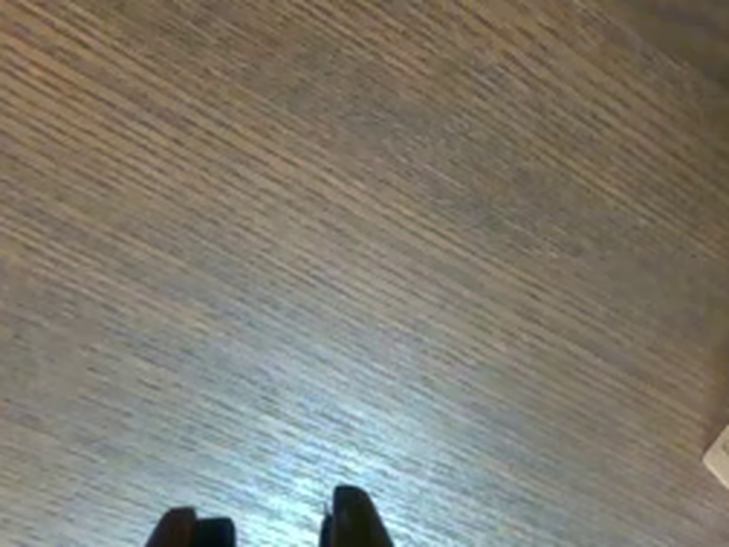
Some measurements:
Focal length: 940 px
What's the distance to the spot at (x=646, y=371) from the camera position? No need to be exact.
9 inches
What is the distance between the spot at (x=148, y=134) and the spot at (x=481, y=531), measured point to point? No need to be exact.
5 inches
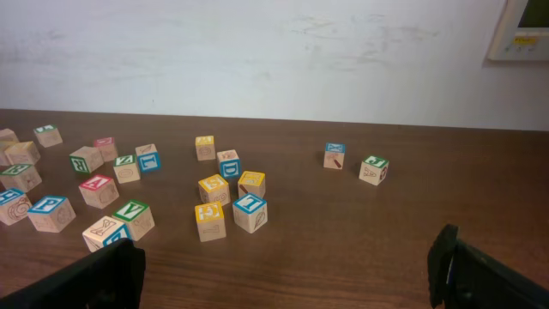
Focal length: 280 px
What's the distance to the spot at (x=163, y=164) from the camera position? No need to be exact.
18 inches
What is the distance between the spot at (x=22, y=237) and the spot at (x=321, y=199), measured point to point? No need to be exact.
15 inches
